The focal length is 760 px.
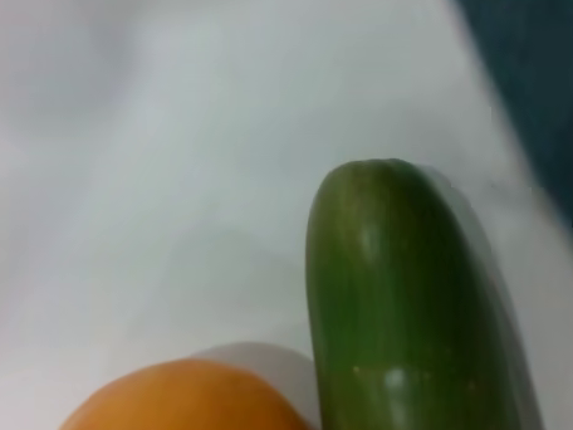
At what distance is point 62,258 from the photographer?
0.24 meters

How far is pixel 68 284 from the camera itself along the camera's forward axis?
23.7 centimetres

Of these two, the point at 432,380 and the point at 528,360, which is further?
the point at 528,360

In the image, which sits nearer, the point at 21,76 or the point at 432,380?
the point at 432,380

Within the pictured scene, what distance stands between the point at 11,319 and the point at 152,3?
4.35 inches

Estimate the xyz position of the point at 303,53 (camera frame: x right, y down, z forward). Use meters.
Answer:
(0.005, -0.050, 0.240)

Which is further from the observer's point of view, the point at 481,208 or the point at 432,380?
the point at 481,208

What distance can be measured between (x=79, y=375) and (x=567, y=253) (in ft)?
0.49

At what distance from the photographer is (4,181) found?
24.5 centimetres

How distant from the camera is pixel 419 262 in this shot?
18.0 centimetres

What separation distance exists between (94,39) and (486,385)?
161mm

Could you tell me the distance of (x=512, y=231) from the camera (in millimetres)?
222

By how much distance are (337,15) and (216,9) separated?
0.125 ft

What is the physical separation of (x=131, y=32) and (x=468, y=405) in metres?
0.15

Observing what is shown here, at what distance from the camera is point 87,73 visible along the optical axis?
246mm

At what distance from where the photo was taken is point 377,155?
0.23 m

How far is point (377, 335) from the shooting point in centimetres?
17.7

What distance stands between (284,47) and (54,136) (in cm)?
7.9

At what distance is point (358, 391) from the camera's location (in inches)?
7.00

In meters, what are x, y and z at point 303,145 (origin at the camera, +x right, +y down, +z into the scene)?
(0.005, -0.021, 0.235)

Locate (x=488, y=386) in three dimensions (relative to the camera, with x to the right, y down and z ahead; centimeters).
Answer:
(4.7, 4.0, 17.7)
